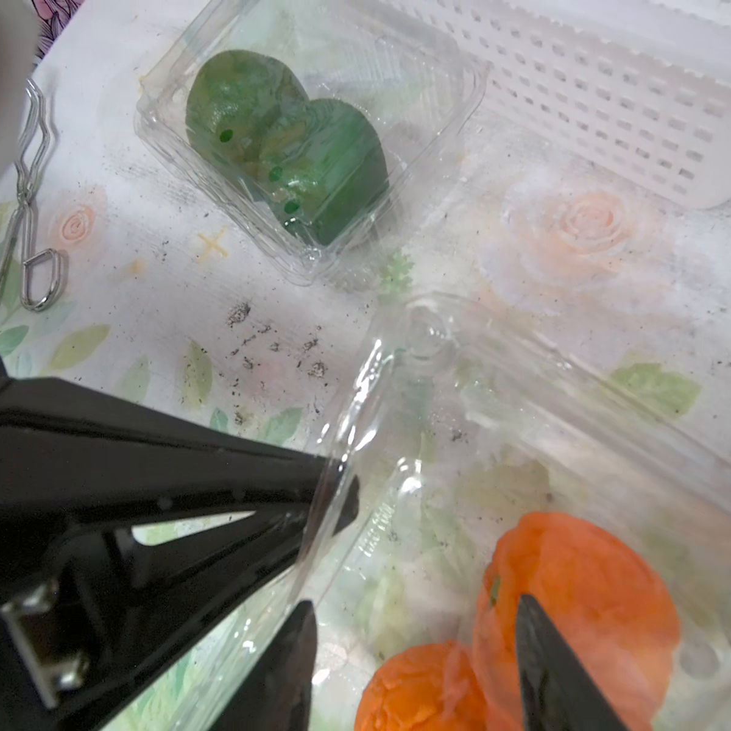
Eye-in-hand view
Input: Is the orange at (424,694) or the container at (684,89) nearer my end effector?
[A] the orange [B] the container
Output: [A] the orange
